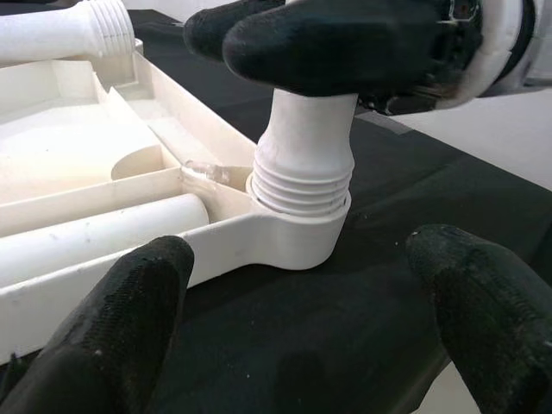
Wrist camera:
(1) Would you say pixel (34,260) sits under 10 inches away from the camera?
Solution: Yep.
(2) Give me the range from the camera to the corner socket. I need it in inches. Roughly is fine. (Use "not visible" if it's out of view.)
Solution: It's roughly 7 inches from the lens.
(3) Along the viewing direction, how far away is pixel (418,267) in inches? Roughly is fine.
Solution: Its depth is about 4 inches.
